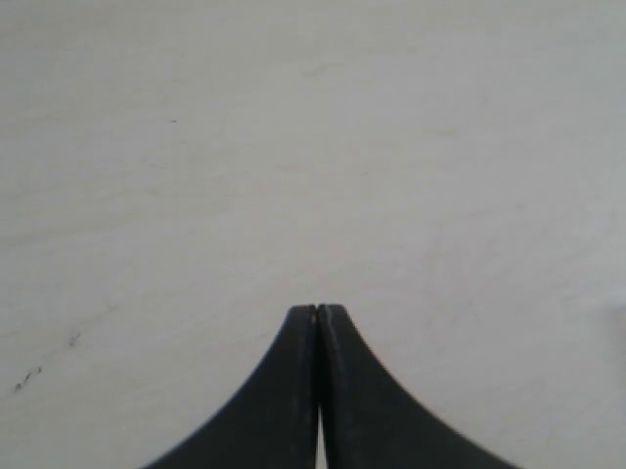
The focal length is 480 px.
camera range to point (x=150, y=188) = 26.4 cm
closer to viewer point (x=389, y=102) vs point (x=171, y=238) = point (x=171, y=238)
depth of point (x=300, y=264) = 24.7 cm
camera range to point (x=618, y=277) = 24.7 cm
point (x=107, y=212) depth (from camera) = 25.8 cm
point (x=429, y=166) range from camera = 27.3 cm
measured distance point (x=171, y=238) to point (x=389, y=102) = 15.0 cm
